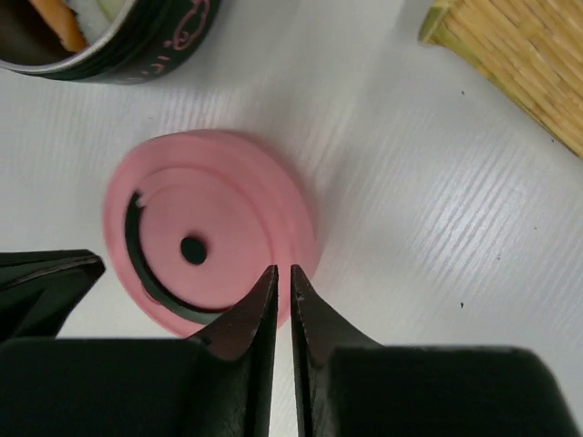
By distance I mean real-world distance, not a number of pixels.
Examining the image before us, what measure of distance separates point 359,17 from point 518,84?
0.248ft

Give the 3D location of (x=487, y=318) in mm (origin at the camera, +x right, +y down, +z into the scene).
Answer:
(105, 52, 189)

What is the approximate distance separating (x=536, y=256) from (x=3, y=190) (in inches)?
12.83

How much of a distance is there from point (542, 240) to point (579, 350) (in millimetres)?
64

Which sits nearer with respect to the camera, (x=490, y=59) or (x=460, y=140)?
(x=490, y=59)

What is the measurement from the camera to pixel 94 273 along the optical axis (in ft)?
0.572

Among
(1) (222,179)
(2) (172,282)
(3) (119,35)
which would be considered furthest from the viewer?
(2) (172,282)

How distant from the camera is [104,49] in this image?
0.429 feet

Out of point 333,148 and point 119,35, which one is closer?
point 119,35

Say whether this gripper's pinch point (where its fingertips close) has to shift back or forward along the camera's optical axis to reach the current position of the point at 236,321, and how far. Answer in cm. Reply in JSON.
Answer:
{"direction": "back", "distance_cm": 6.2}

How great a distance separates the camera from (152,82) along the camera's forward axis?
19.5 centimetres

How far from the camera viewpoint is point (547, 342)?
0.185 meters

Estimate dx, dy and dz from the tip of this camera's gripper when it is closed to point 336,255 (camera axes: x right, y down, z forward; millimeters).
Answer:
(29, -1, 50)

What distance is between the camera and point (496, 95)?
161 mm

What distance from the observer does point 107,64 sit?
0.140 meters

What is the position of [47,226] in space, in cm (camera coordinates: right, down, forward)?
(-16.5, 0.3, 23.9)

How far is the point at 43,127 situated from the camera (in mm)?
219

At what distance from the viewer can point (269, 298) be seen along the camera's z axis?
105 mm

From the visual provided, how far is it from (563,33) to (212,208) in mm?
170

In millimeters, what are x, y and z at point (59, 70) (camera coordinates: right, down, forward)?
(-89, -58, 135)

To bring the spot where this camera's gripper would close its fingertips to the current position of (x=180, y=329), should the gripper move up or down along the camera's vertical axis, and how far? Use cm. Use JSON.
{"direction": "down", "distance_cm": 4.5}

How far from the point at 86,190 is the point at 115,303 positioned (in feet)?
0.259

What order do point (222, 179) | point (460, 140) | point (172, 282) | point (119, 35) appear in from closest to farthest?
point (119, 35) < point (460, 140) < point (222, 179) < point (172, 282)

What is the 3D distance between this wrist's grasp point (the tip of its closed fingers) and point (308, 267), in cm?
4.8

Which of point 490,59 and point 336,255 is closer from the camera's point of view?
point 490,59

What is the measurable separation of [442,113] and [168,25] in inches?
4.98

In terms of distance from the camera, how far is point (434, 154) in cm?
17.3
